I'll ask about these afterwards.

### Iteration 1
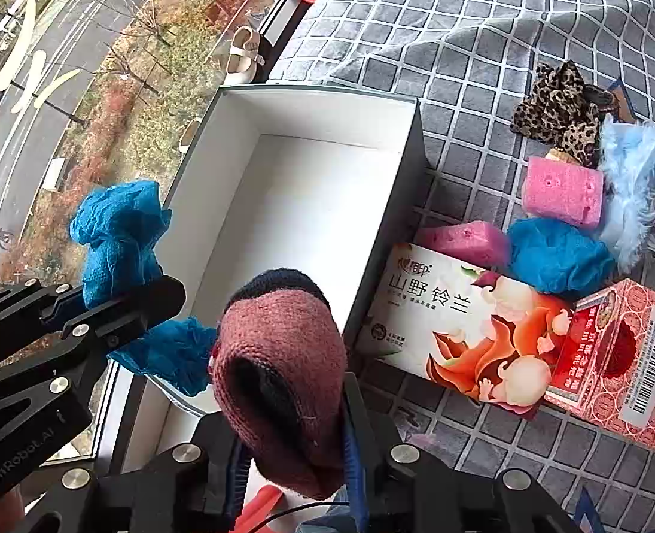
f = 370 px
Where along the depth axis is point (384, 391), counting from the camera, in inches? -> 12.6 inches
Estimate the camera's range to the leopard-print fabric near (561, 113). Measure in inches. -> 10.6 inches
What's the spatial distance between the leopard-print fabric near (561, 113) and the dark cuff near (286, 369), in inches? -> 13.3 inches

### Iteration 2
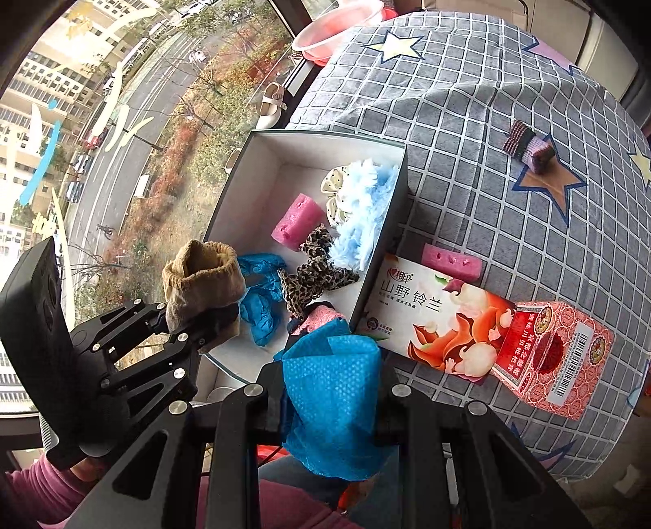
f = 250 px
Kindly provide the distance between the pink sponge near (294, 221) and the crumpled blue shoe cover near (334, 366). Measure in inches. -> 9.8 inches
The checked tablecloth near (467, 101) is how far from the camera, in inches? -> 11.0 inches
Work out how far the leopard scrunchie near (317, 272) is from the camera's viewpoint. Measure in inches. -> 11.4 inches
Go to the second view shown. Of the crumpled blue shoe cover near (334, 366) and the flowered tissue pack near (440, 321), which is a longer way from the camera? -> The flowered tissue pack
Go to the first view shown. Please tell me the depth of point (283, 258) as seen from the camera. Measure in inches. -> 15.0 inches
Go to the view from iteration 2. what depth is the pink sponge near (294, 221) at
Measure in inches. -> 12.0 inches
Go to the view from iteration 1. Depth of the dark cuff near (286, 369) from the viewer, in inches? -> 3.5 inches
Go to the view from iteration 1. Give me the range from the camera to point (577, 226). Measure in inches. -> 10.2 inches
